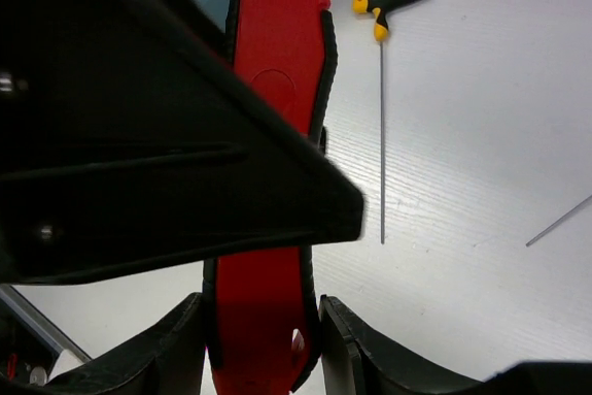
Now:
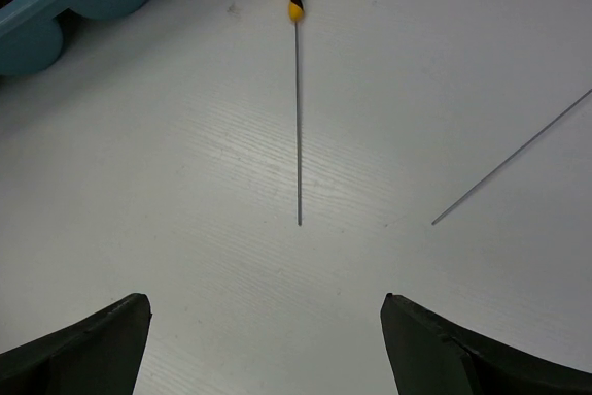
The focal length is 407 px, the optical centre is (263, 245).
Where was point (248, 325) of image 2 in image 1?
hidden
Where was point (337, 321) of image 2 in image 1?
[420, 341]
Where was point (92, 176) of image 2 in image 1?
hidden
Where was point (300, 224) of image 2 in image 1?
[382, 242]
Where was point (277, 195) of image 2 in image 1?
hidden
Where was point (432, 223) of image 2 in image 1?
[527, 244]
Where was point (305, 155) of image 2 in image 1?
[389, 173]
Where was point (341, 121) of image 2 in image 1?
[427, 139]
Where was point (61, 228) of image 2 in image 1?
hidden
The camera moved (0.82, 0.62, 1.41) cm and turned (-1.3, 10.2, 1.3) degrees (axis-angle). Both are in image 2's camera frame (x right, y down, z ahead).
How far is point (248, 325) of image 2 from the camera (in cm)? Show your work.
Same point in image 1: hidden, so can't triangulate
Depth by eye ≈ 35.2 cm
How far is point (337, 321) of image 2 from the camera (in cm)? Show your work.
Same point in image 1: (420, 341)
Lens distortion: small
With the camera's turn undone = (420, 341) rotated by (1.3, -10.2, -1.3) degrees = (343, 324)
Parallax in x = 343 - 337 = 6 px, too small to triangulate
Depth by eye ≈ 33.2 cm
